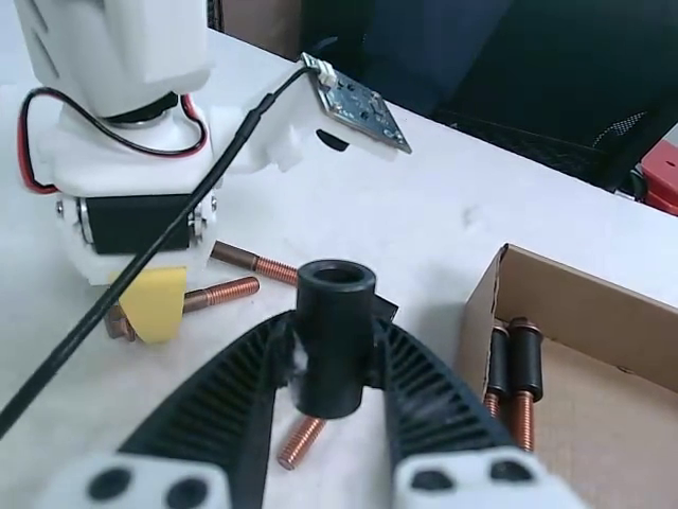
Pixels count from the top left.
Say how far the bolt seen at 303,440 is from the surface at 588,286.
=> 16.3 centimeters
How far does the bolt seen at 303,440 lie from the point of view of this shot?
=> 20.2 centimeters
The surface at 510,231 vs the surface at 89,299, which is nearer the lens?
=> The surface at 89,299
